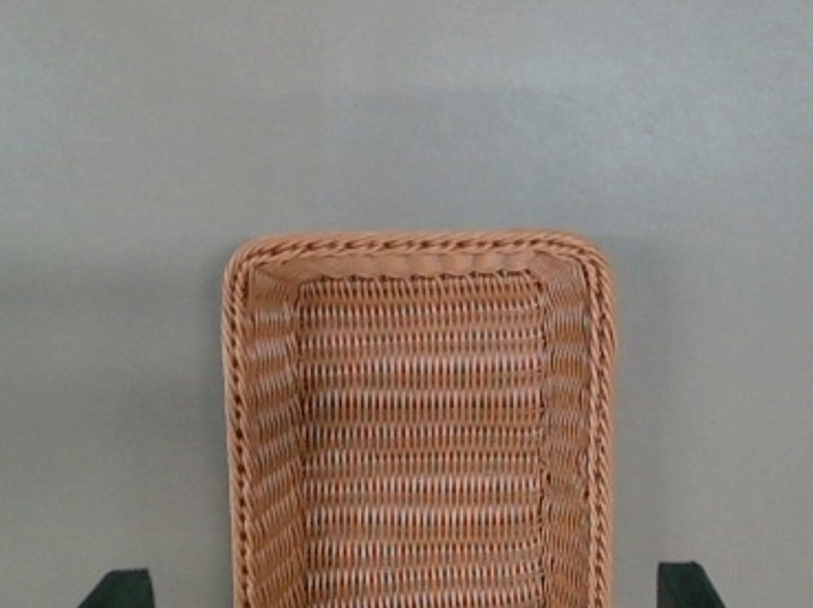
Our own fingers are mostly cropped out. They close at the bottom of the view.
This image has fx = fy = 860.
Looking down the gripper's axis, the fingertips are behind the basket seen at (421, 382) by 419 mm.
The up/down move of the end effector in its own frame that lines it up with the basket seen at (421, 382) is 66 mm down.
